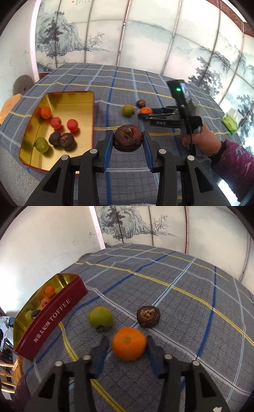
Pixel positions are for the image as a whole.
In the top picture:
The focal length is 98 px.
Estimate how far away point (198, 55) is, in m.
0.73
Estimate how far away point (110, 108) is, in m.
0.31
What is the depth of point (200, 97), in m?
0.56
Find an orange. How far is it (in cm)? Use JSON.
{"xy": [145, 110], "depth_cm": 29.1}
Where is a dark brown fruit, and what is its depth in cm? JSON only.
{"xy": [128, 138], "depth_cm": 10.5}
